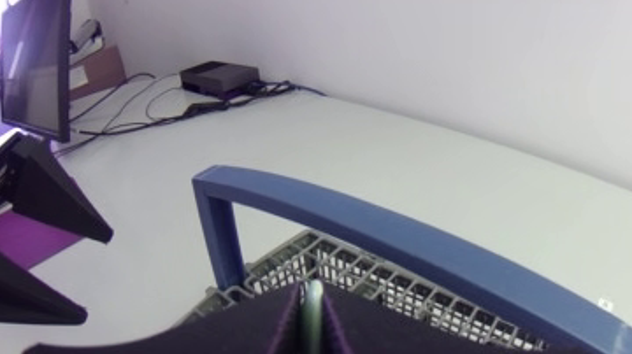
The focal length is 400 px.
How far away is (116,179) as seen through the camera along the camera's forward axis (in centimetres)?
65.8

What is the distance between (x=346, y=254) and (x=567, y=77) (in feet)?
1.60

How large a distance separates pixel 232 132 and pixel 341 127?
0.707ft

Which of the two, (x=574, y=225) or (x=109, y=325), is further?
(x=574, y=225)

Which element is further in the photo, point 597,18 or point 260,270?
point 597,18

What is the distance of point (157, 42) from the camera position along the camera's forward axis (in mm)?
1495

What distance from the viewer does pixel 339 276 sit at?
9.21 inches

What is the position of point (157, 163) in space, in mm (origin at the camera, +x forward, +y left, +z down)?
(696, 292, -25)

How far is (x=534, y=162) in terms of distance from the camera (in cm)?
57.3

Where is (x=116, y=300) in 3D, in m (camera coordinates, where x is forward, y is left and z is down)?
(0.400, 0.227, 0.140)

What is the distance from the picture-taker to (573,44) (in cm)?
47.6

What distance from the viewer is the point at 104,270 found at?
446 mm

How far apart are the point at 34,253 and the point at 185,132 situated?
1.365ft

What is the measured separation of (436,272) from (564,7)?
1.792 ft

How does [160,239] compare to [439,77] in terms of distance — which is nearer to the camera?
[160,239]

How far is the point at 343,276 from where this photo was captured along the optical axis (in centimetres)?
23.3

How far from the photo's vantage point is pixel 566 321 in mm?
97

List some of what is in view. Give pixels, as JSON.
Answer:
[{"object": "cutlery basket", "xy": [348, 286]}]
